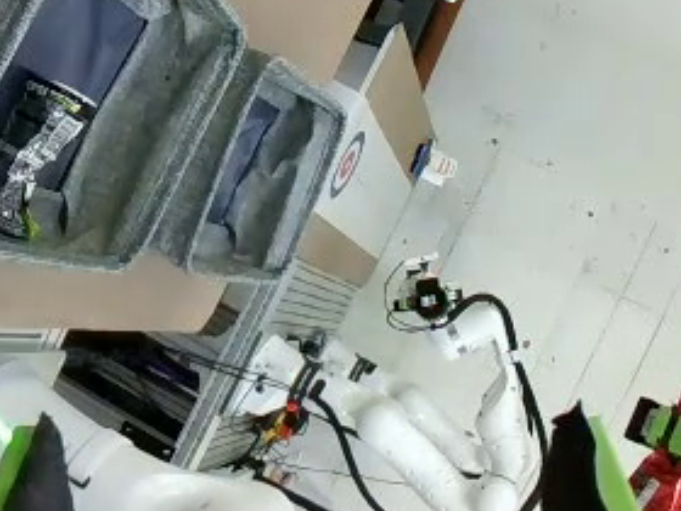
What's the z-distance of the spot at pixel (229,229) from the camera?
Approx. 103.5 centimeters.
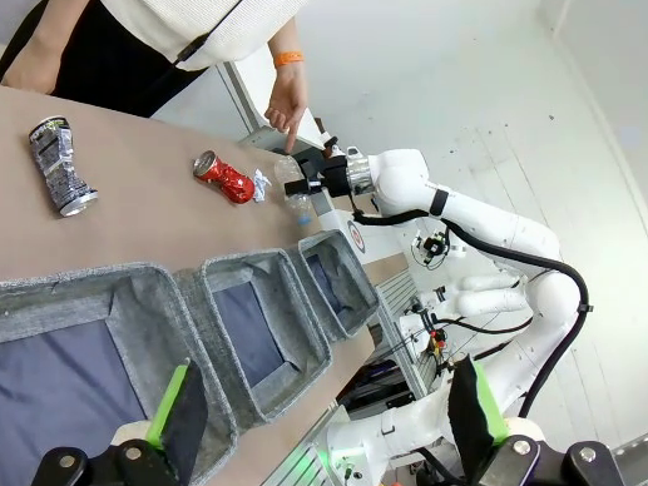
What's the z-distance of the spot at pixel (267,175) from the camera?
Approx. 107.3 centimeters.
